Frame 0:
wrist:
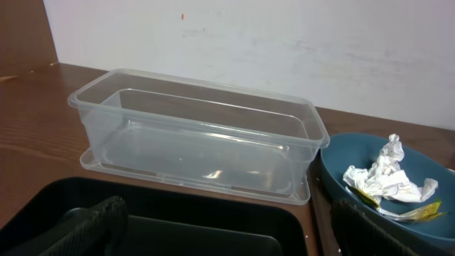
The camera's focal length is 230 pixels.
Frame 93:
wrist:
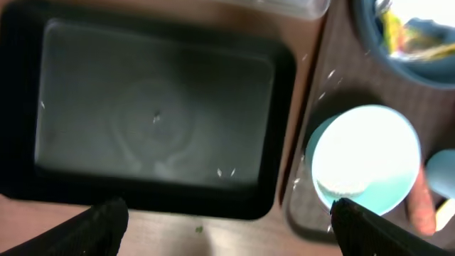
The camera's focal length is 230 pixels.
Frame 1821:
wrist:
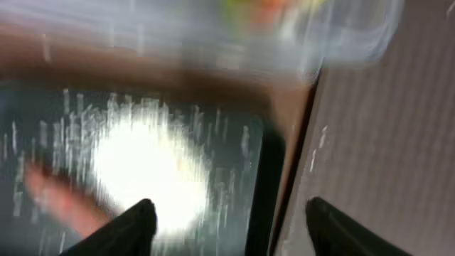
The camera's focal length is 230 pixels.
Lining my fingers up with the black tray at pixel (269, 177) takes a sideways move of 4.3 cm to the right.
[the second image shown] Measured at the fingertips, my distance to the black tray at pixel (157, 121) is 18.0 cm.
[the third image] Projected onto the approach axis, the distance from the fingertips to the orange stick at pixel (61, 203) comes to 8.7 cm.
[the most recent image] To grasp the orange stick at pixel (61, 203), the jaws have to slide left.
